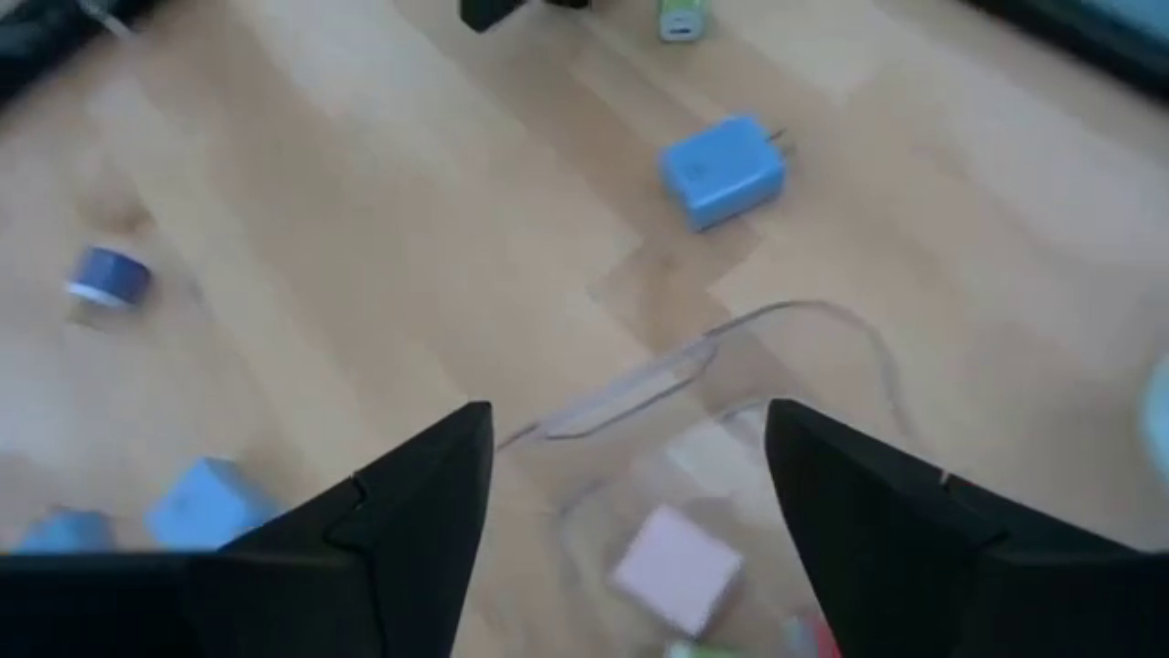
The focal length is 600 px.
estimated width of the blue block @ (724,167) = 5.9 cm
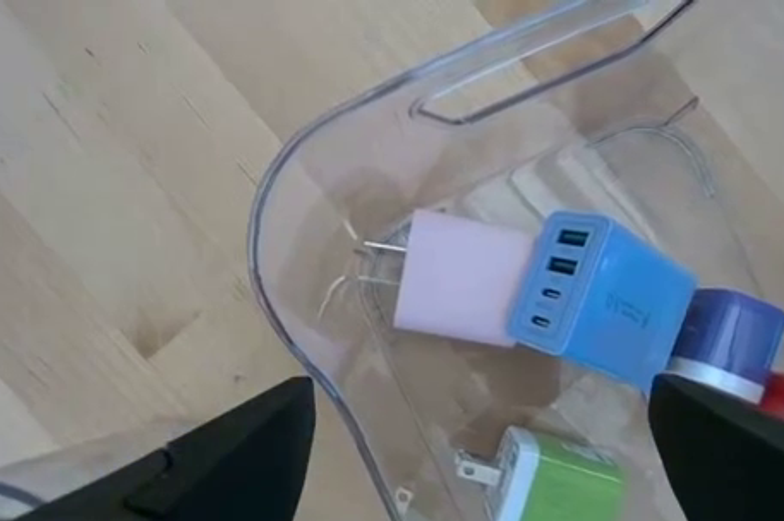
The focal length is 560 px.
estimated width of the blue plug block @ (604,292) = 5.8 cm
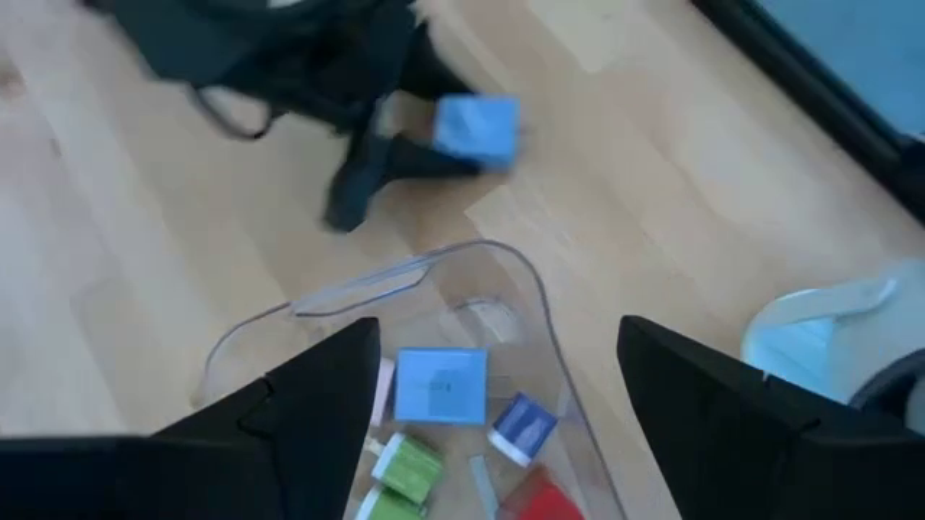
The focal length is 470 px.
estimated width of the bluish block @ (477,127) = 5.7 cm
